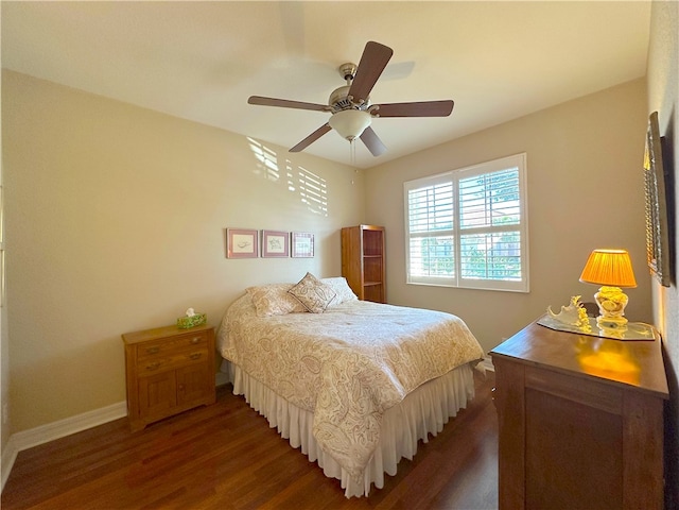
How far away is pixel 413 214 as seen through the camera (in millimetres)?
3830

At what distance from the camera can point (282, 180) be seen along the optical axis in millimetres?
3475

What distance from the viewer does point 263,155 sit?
3305mm

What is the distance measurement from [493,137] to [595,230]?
4.50ft

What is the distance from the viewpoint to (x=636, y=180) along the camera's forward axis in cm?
225

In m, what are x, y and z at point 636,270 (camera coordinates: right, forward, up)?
(2.47, 2.25, -0.13)

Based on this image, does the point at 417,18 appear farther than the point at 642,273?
No

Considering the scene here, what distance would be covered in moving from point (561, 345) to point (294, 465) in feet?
5.67

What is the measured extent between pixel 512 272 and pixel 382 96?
2.25m

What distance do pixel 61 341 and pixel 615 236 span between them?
184 inches

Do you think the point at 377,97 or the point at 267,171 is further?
the point at 267,171

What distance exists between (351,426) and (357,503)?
44 cm

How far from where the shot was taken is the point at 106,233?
7.61 ft

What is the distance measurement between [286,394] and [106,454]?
1340 millimetres

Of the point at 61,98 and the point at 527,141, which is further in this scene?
the point at 527,141

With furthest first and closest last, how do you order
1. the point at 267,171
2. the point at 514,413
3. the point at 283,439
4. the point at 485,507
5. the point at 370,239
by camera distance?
1. the point at 370,239
2. the point at 267,171
3. the point at 283,439
4. the point at 485,507
5. the point at 514,413

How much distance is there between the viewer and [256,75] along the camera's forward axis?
207 centimetres

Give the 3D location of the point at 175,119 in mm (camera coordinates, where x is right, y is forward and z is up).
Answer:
(-1635, 2691, 1349)

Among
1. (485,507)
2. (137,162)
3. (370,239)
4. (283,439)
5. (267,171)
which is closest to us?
(485,507)

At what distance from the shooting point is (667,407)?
111 centimetres

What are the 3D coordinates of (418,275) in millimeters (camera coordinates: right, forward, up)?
(1114, 3803, -292)

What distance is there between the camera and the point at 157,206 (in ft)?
8.44

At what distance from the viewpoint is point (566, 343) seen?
1.35 metres
